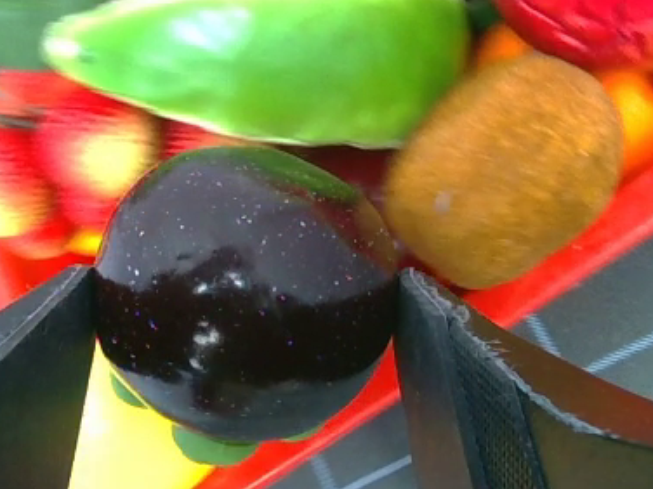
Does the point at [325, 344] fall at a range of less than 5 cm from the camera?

No

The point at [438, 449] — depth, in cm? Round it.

Roughly 12 cm

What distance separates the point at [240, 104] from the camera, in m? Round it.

Roughly 0.17 m

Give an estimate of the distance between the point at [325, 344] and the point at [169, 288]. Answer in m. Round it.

Roughly 0.03 m

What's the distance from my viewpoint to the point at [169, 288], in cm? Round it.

Roughly 12 cm

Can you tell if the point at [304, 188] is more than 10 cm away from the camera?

Yes

